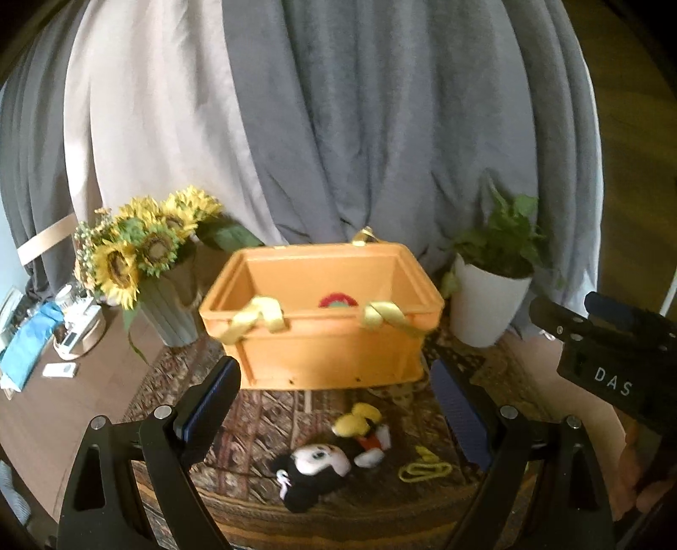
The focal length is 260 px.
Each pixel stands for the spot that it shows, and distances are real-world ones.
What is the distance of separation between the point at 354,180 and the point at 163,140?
1.282 ft

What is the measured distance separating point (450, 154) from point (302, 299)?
1.289 feet

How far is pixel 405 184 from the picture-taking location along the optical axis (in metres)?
0.386

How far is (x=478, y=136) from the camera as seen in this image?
0.333m

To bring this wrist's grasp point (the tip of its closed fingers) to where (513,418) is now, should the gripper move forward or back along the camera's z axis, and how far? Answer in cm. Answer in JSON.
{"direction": "back", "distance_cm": 6.9}

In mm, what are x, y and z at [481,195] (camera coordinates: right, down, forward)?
(273, -171, 408)

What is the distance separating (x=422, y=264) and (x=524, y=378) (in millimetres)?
321

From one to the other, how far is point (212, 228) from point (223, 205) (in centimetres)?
5.0

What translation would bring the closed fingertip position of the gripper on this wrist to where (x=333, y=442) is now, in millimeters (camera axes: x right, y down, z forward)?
(-1, 156, 149)

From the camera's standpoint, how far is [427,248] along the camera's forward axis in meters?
0.513

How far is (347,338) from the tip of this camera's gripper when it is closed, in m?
0.184

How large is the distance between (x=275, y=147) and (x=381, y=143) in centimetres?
17.9

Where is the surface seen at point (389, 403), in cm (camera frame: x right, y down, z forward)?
(7.6, 16.3, 33.3)

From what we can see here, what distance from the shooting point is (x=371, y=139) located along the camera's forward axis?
0.401 meters

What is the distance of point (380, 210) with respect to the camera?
0.428m

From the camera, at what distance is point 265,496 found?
0.217 metres

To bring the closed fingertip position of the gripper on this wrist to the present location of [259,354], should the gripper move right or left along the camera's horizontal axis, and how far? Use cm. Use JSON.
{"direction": "left", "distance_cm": 10.0}

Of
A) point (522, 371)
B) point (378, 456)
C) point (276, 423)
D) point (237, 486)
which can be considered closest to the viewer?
point (378, 456)

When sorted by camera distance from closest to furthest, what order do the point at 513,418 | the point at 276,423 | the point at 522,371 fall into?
1. the point at 513,418
2. the point at 276,423
3. the point at 522,371

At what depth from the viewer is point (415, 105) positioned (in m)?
0.306

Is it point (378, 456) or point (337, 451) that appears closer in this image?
point (378, 456)

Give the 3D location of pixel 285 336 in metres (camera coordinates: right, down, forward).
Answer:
(-0.059, 0.059, 0.304)

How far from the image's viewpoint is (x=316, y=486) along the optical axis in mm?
195

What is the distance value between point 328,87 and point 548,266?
480 mm

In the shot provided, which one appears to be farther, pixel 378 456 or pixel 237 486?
pixel 237 486

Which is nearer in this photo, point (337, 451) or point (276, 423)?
point (337, 451)

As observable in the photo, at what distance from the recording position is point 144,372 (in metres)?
0.357
